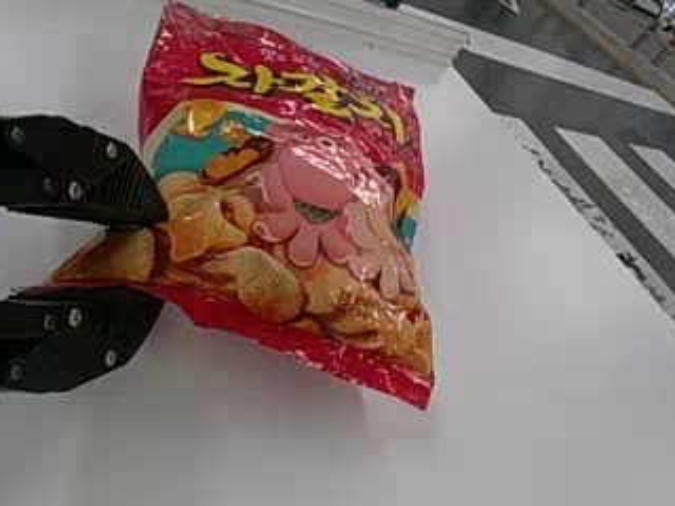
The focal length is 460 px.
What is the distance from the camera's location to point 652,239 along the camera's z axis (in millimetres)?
2616

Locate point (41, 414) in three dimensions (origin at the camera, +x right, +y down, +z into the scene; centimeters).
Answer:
(-10.9, 5.9, 16.1)

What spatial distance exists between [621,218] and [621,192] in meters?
0.37

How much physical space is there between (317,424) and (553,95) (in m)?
4.07

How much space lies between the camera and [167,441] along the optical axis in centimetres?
17.7

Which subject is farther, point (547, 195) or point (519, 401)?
point (547, 195)

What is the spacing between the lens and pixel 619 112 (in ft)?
13.71

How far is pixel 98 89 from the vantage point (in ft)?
0.96

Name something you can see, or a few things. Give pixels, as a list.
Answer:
- red bag (311, 199)

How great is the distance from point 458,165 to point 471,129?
89mm

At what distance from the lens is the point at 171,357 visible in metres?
0.20

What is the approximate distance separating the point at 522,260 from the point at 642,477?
0.17 m

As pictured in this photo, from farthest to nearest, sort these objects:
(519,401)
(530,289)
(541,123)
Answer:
(541,123) > (530,289) > (519,401)

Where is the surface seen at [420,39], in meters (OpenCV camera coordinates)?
(0.101, -0.262, 0.564)

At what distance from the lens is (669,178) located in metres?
3.54

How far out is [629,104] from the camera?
4631mm

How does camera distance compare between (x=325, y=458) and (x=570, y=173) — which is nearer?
(x=325, y=458)

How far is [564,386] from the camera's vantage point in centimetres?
30.2
